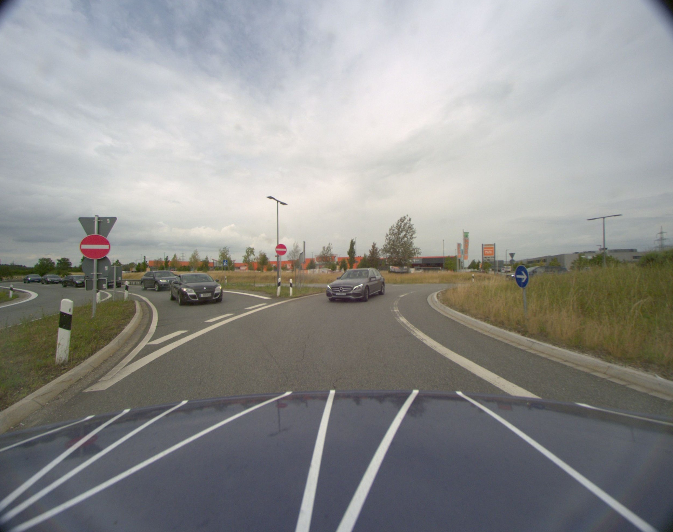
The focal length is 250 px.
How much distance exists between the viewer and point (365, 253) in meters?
58.5

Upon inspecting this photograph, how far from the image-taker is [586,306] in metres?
6.66

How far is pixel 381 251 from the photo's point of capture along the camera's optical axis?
44.3 metres

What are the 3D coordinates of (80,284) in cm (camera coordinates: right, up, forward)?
(-3001, -212, 2830)

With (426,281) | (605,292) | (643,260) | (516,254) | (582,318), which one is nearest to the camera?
(582,318)

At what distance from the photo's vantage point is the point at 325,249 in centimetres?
4983

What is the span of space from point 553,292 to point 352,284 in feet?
23.3

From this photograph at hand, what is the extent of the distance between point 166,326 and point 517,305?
438 inches

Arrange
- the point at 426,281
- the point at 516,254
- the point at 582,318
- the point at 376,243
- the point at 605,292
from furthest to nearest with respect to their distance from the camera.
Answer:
the point at 376,243 > the point at 516,254 > the point at 426,281 > the point at 605,292 > the point at 582,318

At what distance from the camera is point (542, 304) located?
768cm

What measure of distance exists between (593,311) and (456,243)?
7230 cm

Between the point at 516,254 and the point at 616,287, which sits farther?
the point at 516,254

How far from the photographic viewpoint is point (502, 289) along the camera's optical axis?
10983mm

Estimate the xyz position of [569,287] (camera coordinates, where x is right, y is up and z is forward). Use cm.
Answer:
(788, -74, 844)

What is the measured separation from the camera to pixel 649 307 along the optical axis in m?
5.70

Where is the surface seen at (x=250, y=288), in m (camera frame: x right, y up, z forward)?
(-7.54, -1.96, 21.30)

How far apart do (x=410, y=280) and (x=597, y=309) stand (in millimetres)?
24398

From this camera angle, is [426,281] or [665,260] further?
[426,281]

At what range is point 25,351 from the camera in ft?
14.4

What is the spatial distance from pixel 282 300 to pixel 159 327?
6014 millimetres

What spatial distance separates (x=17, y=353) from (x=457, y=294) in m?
12.8

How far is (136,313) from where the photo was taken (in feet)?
29.4

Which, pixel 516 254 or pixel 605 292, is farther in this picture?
pixel 516 254
